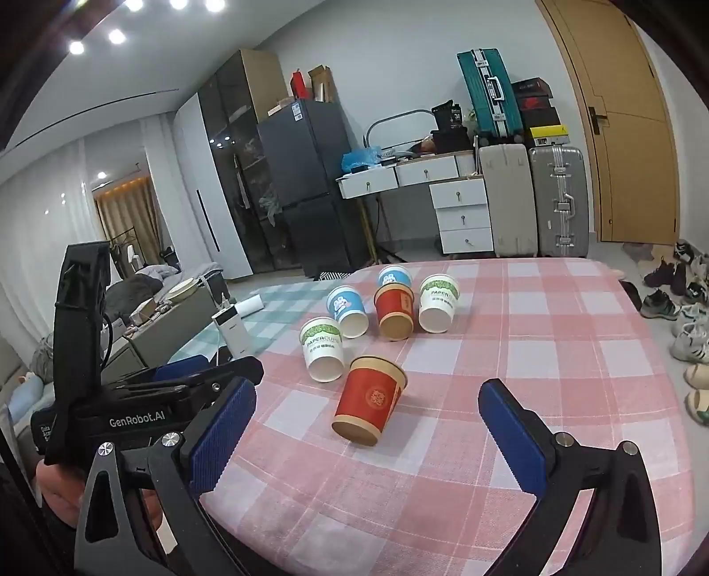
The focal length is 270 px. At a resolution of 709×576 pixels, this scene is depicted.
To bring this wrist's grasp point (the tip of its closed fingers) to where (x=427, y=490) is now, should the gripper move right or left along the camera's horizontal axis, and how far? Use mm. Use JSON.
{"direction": "right", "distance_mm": 57}

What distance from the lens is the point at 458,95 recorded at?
1475 millimetres

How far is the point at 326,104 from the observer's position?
1759mm

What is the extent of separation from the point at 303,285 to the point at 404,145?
150.0 cm

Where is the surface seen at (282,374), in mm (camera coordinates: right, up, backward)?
(-143, -115, -443)

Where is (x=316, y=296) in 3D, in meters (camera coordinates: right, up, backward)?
(-0.179, 0.038, -0.961)

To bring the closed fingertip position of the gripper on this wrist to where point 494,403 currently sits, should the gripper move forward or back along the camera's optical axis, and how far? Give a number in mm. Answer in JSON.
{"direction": "back", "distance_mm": 34}

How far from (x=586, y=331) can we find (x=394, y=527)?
0.377 m

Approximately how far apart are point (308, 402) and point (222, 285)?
4.953 ft

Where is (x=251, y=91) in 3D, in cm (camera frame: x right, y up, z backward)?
(-101.8, 190.9, -168.4)

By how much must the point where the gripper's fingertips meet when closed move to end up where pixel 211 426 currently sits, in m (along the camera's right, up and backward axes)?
(-0.053, -0.004, 0.054)

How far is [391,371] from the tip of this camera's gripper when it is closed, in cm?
13.9

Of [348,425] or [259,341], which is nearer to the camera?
[348,425]

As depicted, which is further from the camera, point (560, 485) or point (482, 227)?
point (482, 227)

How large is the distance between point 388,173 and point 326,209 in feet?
1.879

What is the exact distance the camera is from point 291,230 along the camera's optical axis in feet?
7.179

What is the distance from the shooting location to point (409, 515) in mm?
194

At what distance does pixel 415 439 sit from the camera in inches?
10.67

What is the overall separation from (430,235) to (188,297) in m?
1.906

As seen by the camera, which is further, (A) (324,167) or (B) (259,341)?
(A) (324,167)

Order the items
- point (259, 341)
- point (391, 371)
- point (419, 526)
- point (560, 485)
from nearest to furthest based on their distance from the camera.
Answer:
point (560, 485), point (419, 526), point (391, 371), point (259, 341)

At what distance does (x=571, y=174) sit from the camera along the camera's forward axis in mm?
1085

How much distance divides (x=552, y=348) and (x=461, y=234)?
1488 mm

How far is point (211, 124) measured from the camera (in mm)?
2013

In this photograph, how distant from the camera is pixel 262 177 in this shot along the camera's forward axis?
7.103 ft

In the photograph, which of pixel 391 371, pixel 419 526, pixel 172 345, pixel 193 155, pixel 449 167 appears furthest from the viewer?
pixel 193 155

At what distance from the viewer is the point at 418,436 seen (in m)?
0.274
